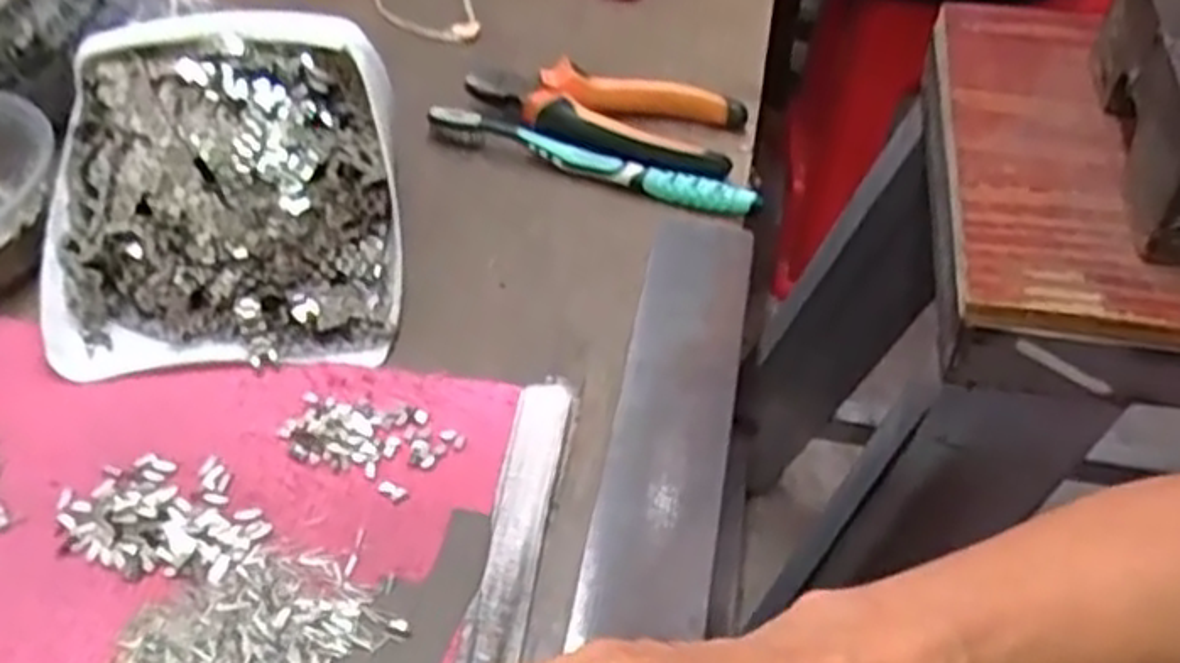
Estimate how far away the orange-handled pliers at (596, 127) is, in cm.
58.9
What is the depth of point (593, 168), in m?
0.56
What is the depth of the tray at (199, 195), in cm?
49.2
